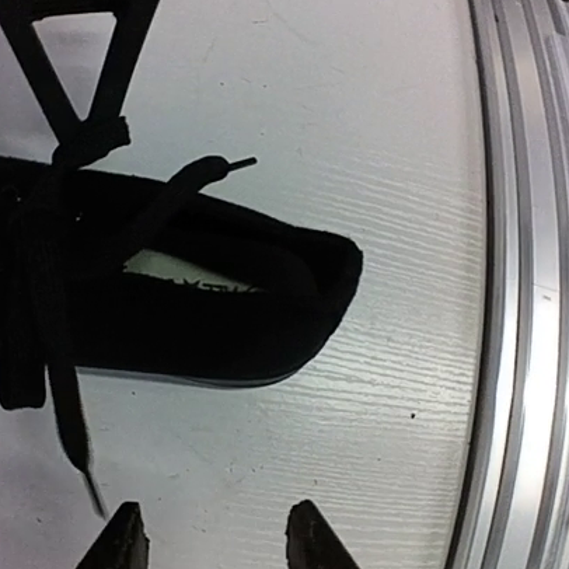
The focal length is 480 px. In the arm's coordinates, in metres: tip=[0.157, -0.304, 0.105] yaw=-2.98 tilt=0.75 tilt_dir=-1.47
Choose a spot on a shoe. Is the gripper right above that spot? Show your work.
Shoe: pixel (244, 313)
Going straight down, the gripper lands at: (210, 470)
Offset right in the image: about 0.010 m
Offset up in the image: about 0.057 m
Image right, in the arm's axes = (cos(yaw), sin(yaw)) = (cos(-2.98), sin(-2.98)) = (-0.987, -0.161)
Image up, in the arm's axes = (-sin(yaw), cos(yaw)) = (0.161, -0.987)
Move = offset right * image right + offset up * image up = 0.010 * (-0.987, -0.161) + 0.057 * (0.161, -0.987) = (-0.001, -0.058) m
Goal = tip + move = (0.157, -0.304) + (-0.001, -0.058) = (0.156, -0.362) m
Distance to move = sqrt((-0.001)^2 + (-0.058)^2) = 0.058 m
Lined up (within 0.02 m)? 0.058 >= 0.02, so no
